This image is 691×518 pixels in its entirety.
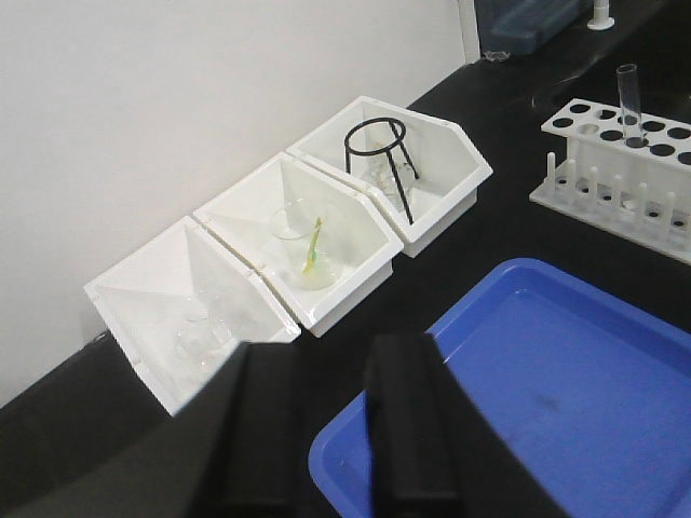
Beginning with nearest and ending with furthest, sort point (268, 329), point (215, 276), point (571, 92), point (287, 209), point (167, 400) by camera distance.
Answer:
1. point (167, 400)
2. point (268, 329)
3. point (215, 276)
4. point (287, 209)
5. point (571, 92)

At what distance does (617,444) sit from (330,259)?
0.387 m

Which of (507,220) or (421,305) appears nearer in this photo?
(421,305)

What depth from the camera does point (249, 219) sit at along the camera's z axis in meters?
0.758

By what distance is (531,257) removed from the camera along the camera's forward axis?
2.099ft

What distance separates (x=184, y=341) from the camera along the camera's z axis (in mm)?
658

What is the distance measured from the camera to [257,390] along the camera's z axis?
3.74 inches

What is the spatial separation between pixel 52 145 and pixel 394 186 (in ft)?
1.389

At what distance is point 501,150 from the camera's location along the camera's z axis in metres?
0.799

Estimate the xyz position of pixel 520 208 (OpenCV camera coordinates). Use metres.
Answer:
(0.236, -0.041, 0.702)

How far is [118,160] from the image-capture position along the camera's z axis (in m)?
0.683

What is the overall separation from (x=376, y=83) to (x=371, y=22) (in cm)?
10.0

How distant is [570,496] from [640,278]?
0.255 meters

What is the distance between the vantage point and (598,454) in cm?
46.2

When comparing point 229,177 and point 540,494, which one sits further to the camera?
point 229,177

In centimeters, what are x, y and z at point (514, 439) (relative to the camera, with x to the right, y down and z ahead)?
(15.9, 18.3, 49.2)

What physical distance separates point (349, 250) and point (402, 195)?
10.0cm

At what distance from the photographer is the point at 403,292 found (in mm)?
653

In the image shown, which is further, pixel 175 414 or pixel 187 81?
pixel 187 81

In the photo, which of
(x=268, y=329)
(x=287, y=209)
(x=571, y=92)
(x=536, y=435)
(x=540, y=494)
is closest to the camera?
(x=540, y=494)

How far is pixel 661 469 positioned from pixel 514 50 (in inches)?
28.90

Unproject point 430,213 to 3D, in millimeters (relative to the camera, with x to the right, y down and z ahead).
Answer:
(110, -32, 649)

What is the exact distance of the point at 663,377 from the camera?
1.619 ft
